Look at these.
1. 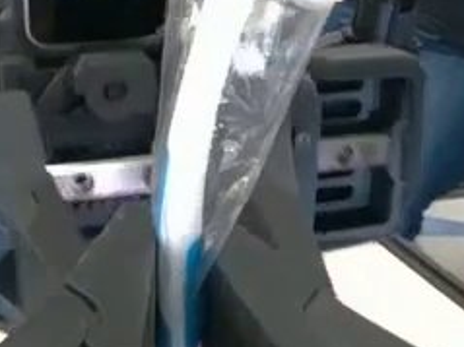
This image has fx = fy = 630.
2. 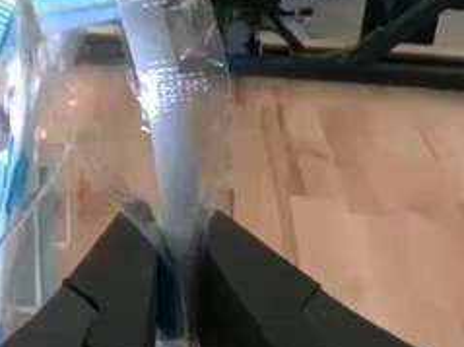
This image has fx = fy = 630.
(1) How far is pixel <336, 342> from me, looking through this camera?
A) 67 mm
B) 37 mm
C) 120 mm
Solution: A
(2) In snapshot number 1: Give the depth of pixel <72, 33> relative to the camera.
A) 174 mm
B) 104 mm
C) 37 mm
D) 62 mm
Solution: A
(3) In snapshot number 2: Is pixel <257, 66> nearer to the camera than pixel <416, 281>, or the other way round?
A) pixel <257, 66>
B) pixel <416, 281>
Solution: B
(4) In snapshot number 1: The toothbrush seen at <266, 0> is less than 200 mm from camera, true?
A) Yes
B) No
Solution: A
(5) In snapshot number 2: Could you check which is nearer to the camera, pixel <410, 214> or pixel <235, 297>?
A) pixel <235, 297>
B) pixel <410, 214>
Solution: A
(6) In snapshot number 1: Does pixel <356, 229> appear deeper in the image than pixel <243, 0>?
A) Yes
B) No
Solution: A
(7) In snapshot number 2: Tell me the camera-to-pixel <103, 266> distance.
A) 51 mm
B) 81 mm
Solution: B
